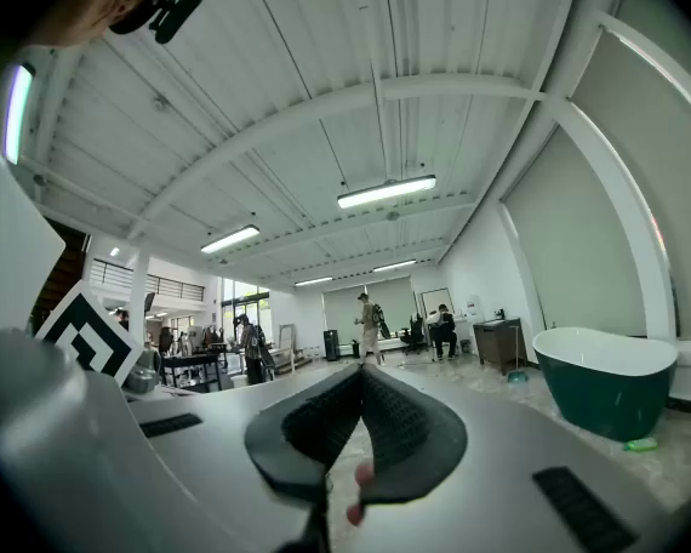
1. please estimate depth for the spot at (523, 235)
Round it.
About 1.9m
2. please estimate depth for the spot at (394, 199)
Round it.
About 2.7m
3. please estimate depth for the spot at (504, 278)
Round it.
About 2.3m
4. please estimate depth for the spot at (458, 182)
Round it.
About 2.3m
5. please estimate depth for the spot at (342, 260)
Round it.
About 4.9m
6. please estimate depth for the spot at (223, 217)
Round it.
About 2.5m
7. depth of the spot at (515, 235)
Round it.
About 2.0m
